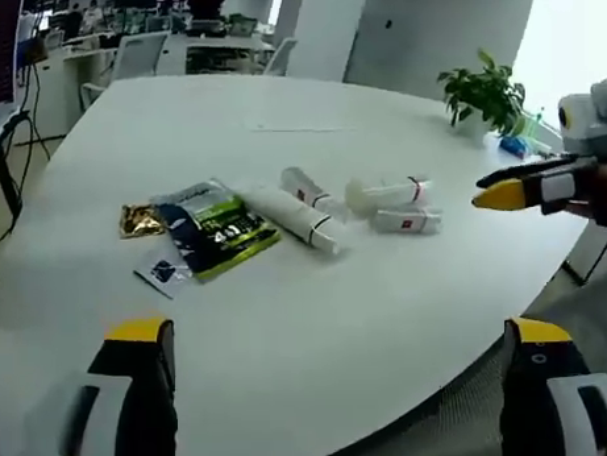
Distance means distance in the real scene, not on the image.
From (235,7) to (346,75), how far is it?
3.198 meters

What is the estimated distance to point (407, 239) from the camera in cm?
38.5

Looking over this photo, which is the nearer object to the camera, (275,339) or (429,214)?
(275,339)

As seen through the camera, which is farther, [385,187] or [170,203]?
[385,187]

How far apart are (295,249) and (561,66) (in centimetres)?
263.9

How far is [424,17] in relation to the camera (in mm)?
2307

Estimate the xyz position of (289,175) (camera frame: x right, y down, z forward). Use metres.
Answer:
(-0.023, -0.080, 0.426)

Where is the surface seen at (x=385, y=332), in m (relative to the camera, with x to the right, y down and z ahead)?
(0.080, 0.110, 0.264)

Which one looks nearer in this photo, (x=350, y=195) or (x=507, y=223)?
(x=350, y=195)

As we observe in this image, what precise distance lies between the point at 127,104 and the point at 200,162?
1.418ft

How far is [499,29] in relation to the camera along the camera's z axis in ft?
5.293

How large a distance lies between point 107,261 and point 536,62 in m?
2.880

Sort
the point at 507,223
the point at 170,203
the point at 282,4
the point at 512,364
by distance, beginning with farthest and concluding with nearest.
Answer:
1. the point at 282,4
2. the point at 507,223
3. the point at 170,203
4. the point at 512,364

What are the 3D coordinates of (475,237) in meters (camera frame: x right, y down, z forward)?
(0.294, 0.024, 0.413)

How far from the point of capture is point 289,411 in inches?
7.64

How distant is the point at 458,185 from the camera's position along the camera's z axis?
55.9 cm

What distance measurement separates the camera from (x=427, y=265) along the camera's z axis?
0.346m

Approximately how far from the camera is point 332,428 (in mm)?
185

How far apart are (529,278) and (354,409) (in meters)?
0.365

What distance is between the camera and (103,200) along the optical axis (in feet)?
1.098

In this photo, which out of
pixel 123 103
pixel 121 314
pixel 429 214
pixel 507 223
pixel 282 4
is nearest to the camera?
pixel 121 314

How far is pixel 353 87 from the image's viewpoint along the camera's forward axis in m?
1.173

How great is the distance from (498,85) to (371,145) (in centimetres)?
65.4
